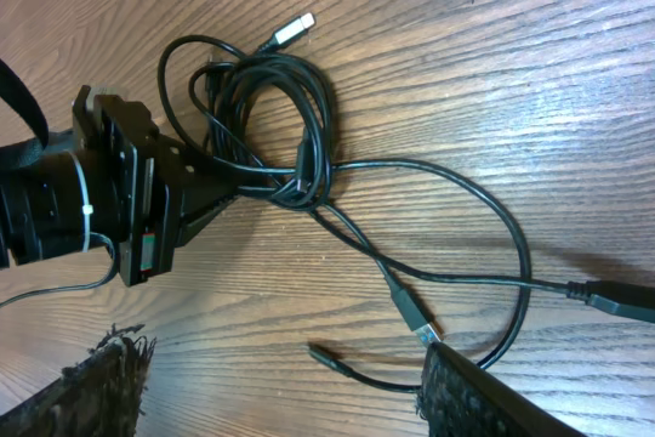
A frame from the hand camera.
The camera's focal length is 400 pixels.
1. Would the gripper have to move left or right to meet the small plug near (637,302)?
right
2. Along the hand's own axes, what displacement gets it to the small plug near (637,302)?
14.8 centimeters to the right, 3.1 centimeters down, 6.5 centimeters forward.
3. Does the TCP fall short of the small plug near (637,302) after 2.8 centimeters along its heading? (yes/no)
Yes.
